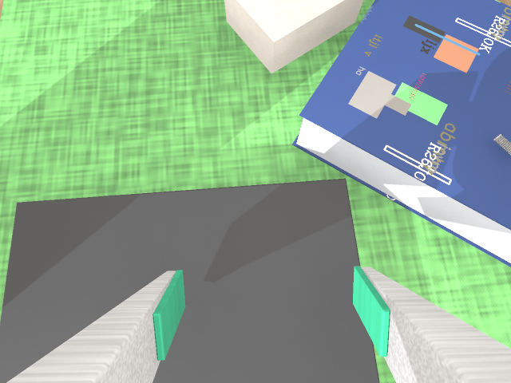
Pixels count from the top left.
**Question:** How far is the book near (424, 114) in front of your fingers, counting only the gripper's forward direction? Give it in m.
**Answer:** It's 0.041 m.

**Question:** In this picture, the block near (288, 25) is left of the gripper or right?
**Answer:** Confirmed: right.

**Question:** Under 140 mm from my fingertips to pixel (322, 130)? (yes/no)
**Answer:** Yes.

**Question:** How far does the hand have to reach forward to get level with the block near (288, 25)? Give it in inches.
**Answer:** Approximately 2.9 in.

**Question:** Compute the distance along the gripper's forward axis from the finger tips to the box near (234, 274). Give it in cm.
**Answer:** I'd say 1.3 cm.

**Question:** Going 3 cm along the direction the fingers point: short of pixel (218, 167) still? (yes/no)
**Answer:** Yes.

